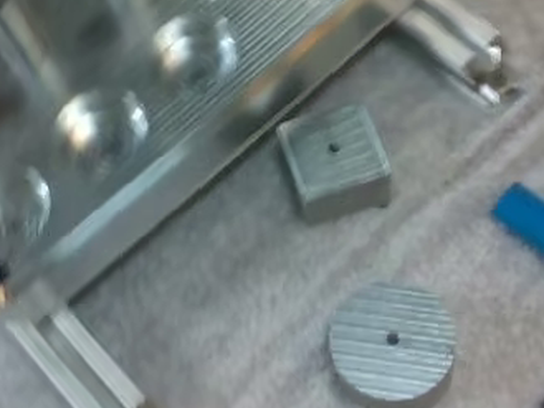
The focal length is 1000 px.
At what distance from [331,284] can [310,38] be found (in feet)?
0.350

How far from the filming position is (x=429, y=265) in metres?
0.437

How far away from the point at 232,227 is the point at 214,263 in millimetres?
19

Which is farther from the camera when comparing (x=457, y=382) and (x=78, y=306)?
(x=78, y=306)

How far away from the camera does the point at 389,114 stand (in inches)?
18.55

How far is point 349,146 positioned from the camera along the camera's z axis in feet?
1.423

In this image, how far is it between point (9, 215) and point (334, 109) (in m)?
0.147

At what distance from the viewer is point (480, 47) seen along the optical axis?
0.455 meters

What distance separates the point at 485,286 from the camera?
1.413 ft

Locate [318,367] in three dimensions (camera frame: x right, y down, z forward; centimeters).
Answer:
(1.9, 6.9, 42.4)

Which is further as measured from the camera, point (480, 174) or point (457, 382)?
point (480, 174)

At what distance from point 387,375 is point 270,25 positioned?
15.5cm

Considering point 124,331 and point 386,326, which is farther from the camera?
point 124,331

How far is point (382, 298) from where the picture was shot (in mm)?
405

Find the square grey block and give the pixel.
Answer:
(334,162)

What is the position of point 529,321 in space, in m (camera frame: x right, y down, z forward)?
(0.107, 0.049, 0.423)

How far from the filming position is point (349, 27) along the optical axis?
0.443 meters

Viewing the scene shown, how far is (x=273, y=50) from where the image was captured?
426 millimetres

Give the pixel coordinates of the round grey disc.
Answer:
(392,349)
